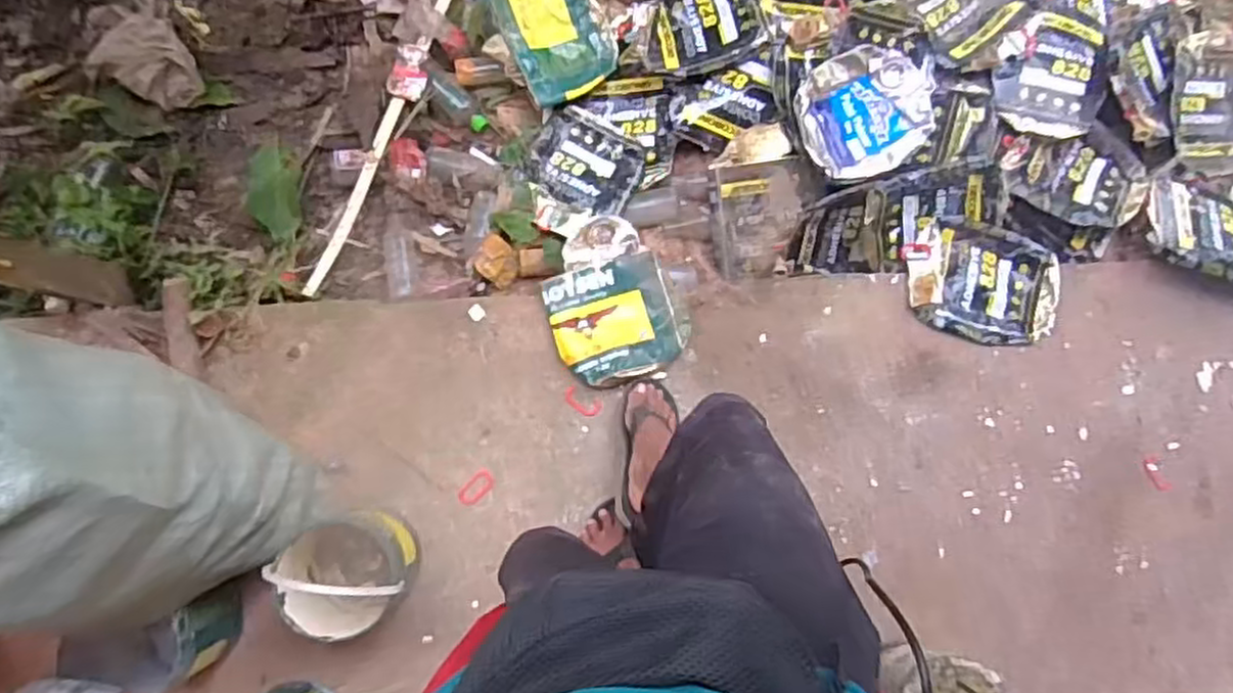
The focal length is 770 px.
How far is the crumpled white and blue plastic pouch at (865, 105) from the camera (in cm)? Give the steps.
Edges: (793, 113), (934, 113)
Actual size ≈ 26.0 cm
Apparent size = 934 - 793 = 141 px
Depth = focal length × actual size / apparent size = 770 × 26.0 / 141 = 142.0 cm
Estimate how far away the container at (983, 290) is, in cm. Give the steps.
Edges: (906, 282), (1061, 282)
Actual size ≈ 28.8 cm
Apparent size = 1061 - 906 = 155 px
Depth = focal length × actual size / apparent size = 770 × 28.8 / 155 = 143.1 cm
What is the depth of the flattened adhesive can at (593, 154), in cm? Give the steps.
Edges: (538, 134), (633, 193)
Actual size ≈ 22.2 cm
Apparent size = √((633 - 538)² + (193 - 134)²) = 112 px
Depth = focal length × actual size / apparent size = 770 × 22.2 / 112 = 152.6 cm
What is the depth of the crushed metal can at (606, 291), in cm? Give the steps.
Edges: (568, 240), (662, 373)
Actual size ≈ 28.3 cm
Apparent size = √((662 - 568)² + (373 - 240)²) = 163 px
Depth = focal length × actual size / apparent size = 770 × 28.3 / 163 = 133.7 cm
